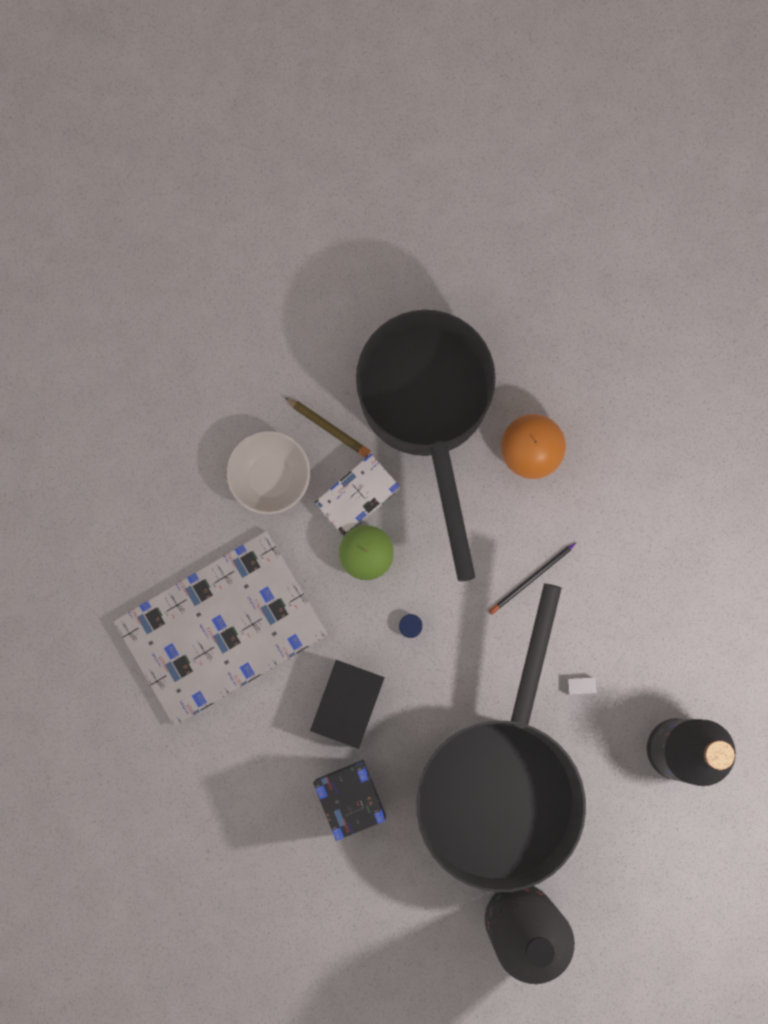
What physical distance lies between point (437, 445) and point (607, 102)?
51.9 cm

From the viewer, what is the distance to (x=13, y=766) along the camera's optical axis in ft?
7.484

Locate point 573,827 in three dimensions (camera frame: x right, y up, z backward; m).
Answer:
(0.228, -0.380, -2.217)

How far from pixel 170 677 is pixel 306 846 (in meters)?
0.268

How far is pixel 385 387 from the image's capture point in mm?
2325

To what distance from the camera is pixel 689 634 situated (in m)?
2.295

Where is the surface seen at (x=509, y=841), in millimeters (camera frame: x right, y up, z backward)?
(155, -406, -2265)

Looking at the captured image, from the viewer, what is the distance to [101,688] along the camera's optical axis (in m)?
2.291

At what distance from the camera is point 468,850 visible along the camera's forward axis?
2264mm

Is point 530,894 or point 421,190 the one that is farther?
point 421,190

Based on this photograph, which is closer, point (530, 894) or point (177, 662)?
point (530, 894)

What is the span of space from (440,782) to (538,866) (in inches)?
6.18

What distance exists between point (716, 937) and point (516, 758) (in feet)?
1.073

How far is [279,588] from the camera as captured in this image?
2288 millimetres

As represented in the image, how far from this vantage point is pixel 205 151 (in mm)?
2363

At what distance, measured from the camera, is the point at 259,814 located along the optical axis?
227.4 cm
